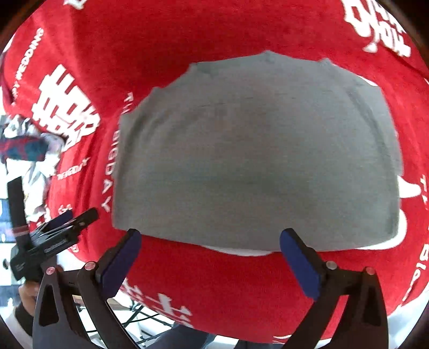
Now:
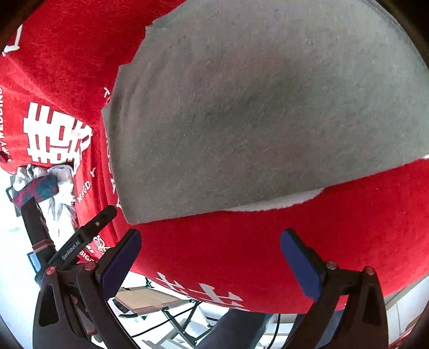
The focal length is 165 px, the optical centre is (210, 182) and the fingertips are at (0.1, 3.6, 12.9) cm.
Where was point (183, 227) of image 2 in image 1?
[162, 247]
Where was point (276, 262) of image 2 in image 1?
[227, 291]
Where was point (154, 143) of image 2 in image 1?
[166, 177]
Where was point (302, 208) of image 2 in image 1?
[255, 260]
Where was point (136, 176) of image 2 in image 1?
[138, 194]
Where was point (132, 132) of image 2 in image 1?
[148, 157]
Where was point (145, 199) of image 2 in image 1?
[139, 215]
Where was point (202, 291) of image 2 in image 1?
[158, 300]
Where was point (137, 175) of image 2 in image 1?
[139, 193]
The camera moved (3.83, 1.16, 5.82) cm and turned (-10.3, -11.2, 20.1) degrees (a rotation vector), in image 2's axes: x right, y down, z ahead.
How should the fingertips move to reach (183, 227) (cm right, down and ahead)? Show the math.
Match in image 1: (162, 247)
Lens distortion: small
Without the rotation = (162, 247) rotated by (10.3, 11.2, -20.1) degrees = (215, 220)
Shift in x = 215 - 183 = 32 px
Pixels from centre = 215 - 210 = 5 px
Depth = (focal length * move right - pixels from centre * move ahead) / shift = (165 * 3.83 - 5 * 5.82) / 32 = (631.95 - 29.1) / 32 = 602.85 / 32 = 18.8 cm
Right of the camera = (x - centre x) * depth / focal length = (183 - 210) * 18.8 / 165 = -3.1 cm
Down from the camera = (y - centre y) * depth / focal length = (227 - 182) * 18.8 / 165 = 5.1 cm
Offset = (right, down, depth) - fingertips = (-3.1, 5.1, 18.8) - (0.1, 3.6, 12.9) = (-3.2, 1.5, 5.9) cm
Would the fingertips close on that exact spot? no
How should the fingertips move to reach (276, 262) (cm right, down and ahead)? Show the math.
Match in image 1: (227, 291)
Lens distortion: too large to triangulate
Depth ~ 13.1 cm
Right of the camera ~ 6.1 cm
Down from the camera ~ 7.4 cm
Offset = (right, down, depth) - fingertips = (6.1, 7.4, 13.1) - (0.1, 3.6, 12.9) = (6.0, 3.8, 0.2) cm
Would the fingertips close on that exact spot? no
